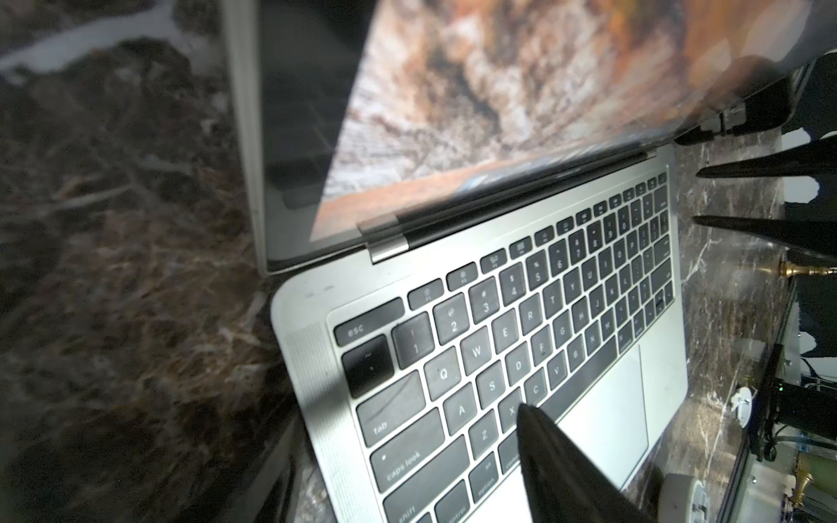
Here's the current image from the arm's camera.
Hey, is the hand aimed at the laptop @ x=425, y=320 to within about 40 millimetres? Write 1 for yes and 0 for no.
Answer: 1
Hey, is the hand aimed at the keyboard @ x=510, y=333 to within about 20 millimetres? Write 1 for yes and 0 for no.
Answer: 0
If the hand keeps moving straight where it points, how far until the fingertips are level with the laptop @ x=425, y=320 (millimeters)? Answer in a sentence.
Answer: For the fingertips to be even with the laptop @ x=425, y=320, the arm must advance 28 millimetres.
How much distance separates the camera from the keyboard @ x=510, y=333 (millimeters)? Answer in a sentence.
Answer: In this image, the depth of the keyboard @ x=510, y=333 is roughly 139 millimetres.
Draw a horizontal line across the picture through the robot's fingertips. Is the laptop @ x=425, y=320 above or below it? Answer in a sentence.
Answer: In the picture, the laptop @ x=425, y=320 is above the robot's fingertips.
